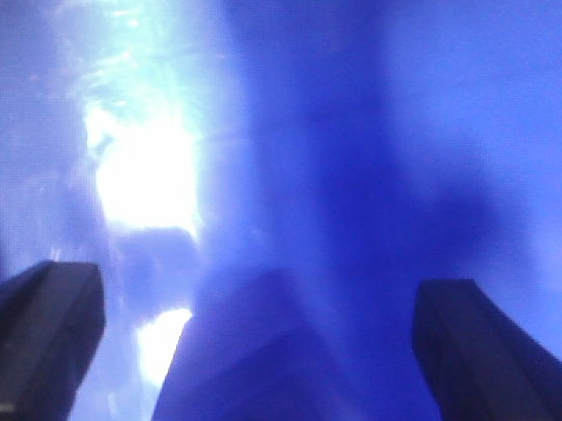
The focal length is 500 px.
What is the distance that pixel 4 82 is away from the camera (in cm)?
18.8

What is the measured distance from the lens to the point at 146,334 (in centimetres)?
20.0

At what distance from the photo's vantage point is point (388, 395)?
0.681 feet

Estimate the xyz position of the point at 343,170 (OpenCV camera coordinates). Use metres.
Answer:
(0.025, -0.016, 0.203)

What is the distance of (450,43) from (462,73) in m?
0.013

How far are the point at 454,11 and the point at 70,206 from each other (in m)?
0.170

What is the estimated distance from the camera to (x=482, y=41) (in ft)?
0.669

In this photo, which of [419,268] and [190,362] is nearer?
[190,362]

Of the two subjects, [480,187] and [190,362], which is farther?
[480,187]

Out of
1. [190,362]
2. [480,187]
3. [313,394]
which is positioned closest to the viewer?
[313,394]

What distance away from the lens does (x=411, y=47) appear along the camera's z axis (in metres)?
0.202

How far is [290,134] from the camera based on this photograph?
0.657ft

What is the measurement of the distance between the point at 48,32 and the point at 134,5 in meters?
0.035

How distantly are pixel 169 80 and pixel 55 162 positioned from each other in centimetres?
5.5

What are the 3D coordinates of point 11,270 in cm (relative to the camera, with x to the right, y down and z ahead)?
(-10.3, 2.3, 19.1)

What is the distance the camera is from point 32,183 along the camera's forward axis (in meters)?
0.191

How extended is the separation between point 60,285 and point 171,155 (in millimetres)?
106

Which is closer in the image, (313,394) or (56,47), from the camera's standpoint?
(313,394)

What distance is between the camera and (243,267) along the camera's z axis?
7.96 inches

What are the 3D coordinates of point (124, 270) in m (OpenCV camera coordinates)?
(-0.062, 0.024, 0.198)

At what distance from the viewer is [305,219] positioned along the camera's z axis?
20.3 centimetres

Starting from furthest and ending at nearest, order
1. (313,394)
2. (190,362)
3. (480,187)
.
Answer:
(480,187) > (190,362) > (313,394)

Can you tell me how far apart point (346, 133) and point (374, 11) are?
4.9 cm
